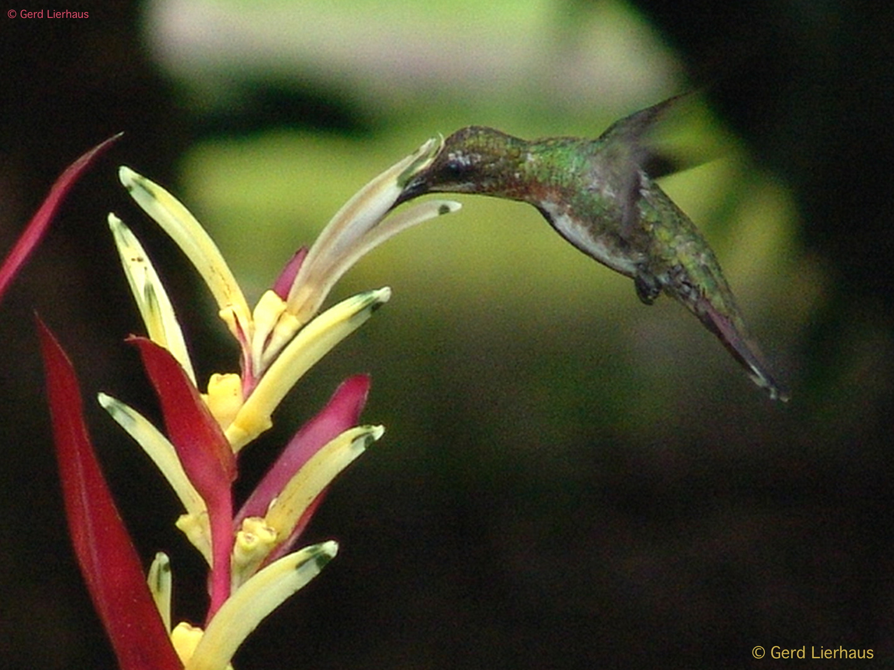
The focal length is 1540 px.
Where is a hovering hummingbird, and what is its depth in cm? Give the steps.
Pixel: (601, 214)
Opposite edges: (462, 129), (786, 394)
Apparent size = sqrt((786 - 462)**2 + (394 - 129)**2) = 419 px
Physical size ~ 10.0 cm
Depth = focal length * physical size / apparent size = 1540 * 10.0 / 419 = 36.8 cm
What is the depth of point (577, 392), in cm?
52.1
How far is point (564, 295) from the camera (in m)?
0.515
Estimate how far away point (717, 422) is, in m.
0.527
